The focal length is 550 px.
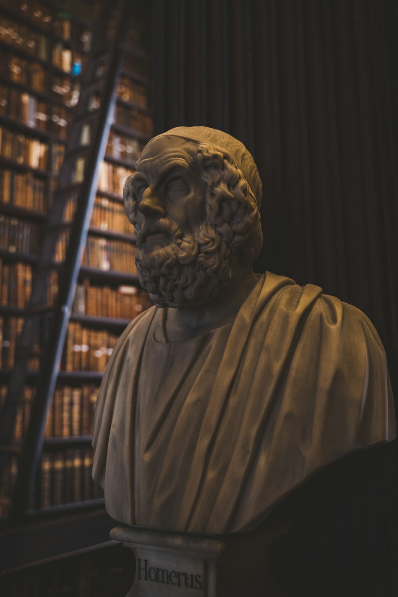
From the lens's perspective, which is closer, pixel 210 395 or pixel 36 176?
pixel 210 395

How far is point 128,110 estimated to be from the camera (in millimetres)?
4148

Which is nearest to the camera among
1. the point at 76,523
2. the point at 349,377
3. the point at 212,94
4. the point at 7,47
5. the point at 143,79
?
the point at 349,377

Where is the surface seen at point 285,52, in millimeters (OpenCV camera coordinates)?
(276, -784, 1759)

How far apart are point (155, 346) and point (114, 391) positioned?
173mm

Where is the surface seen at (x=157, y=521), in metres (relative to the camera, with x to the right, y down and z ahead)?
(-0.09, 0.49, 1.21)

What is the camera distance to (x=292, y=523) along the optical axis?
138cm

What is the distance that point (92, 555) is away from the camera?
8.85 feet

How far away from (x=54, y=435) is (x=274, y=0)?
99.2 inches

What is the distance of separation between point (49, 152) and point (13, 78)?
49cm

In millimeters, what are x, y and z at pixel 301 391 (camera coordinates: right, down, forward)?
(222, 201, 1196)

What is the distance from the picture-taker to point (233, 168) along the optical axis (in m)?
1.32

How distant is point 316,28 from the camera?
1.69 metres

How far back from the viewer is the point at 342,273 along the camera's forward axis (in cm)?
153

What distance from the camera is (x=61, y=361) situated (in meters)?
3.39

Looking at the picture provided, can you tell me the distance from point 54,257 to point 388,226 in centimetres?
243

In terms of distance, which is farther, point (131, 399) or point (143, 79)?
point (143, 79)

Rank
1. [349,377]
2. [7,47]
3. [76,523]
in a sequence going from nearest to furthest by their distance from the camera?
[349,377] → [76,523] → [7,47]

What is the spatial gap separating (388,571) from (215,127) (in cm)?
145

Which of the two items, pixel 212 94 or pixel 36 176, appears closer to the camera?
pixel 212 94

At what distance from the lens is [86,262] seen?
3668 mm

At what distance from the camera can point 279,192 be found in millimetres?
1710

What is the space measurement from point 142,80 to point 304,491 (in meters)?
3.63
